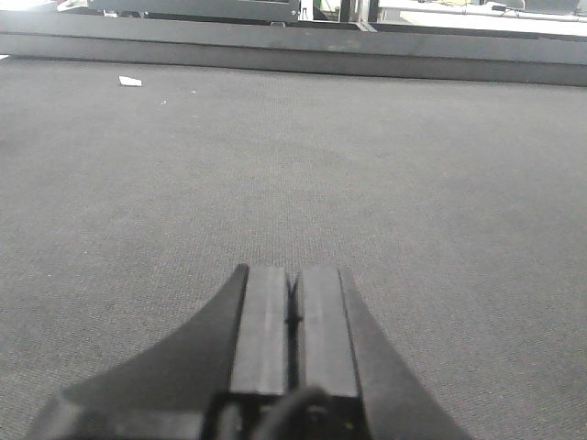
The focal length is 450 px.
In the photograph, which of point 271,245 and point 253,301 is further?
point 271,245

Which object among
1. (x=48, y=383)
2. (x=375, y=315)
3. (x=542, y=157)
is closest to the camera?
(x=48, y=383)

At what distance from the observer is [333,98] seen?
73.7cm

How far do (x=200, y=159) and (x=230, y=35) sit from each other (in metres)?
0.635

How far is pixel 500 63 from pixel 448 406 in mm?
1088

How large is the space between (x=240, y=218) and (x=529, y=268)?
9.12 inches

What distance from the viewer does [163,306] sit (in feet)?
0.933

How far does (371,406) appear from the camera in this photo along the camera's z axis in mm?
67

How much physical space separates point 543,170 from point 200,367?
55.8cm

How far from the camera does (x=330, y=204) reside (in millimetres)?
420

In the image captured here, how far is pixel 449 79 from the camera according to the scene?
36.81 inches

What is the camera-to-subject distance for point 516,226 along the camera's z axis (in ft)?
1.331

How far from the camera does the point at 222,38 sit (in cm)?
101.3

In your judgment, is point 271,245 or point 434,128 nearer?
point 271,245

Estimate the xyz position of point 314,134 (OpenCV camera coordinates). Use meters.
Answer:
(0.041, -0.085, 0.589)

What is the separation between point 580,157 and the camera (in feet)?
1.863

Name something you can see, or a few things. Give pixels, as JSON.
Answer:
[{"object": "white scrap", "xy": [131, 82]}]

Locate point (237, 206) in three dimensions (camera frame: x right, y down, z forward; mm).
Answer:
(-41, 7, 408)
